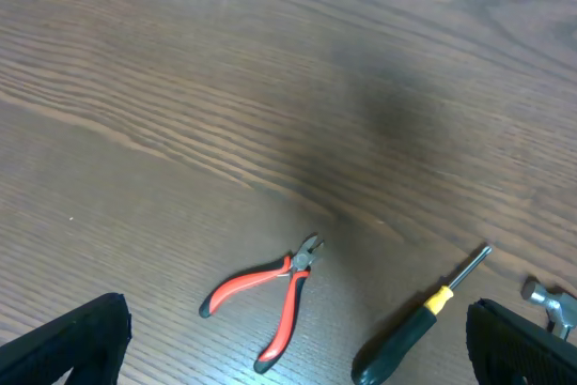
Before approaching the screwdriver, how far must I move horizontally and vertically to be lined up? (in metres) Right by 0.057 meters, down by 0.151 meters
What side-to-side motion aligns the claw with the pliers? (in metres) Left by 0.005 meters
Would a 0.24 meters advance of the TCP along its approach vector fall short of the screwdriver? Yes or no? No
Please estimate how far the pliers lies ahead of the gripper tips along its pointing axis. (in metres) 0.154 meters
